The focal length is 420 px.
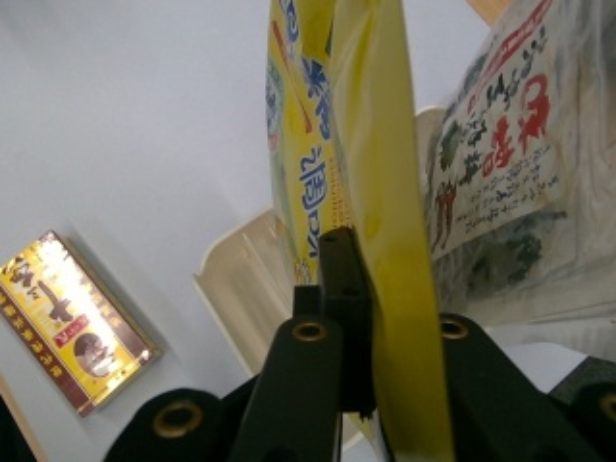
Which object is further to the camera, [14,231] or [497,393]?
[14,231]

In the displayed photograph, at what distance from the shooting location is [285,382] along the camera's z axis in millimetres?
61

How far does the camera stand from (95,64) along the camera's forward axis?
0.363m

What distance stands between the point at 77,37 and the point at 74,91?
2.10 inches

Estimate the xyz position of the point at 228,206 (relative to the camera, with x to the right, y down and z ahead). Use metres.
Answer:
(-0.064, -0.019, 0.340)

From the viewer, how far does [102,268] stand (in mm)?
321

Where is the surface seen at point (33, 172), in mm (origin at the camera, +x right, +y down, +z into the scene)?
(-218, -47, 336)

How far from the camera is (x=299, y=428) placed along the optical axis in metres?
0.053

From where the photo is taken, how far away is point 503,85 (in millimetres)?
188

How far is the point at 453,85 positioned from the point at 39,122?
0.359 meters

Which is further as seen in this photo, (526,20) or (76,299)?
(76,299)

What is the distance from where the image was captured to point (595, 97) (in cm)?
11.6

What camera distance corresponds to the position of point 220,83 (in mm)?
367

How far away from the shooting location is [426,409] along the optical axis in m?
0.061

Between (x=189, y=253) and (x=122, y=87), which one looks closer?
(x=189, y=253)

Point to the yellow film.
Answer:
(382, 241)

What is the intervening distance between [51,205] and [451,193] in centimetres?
29.9

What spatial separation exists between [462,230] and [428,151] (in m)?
0.104
